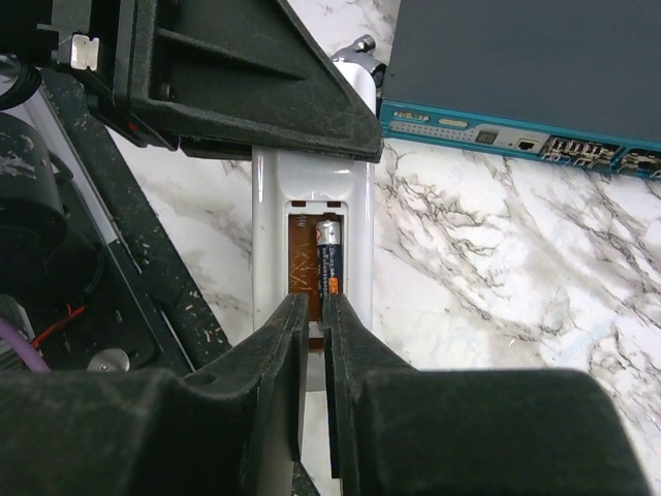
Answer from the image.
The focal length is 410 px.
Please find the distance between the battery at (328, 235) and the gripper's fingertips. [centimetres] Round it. 3 cm.
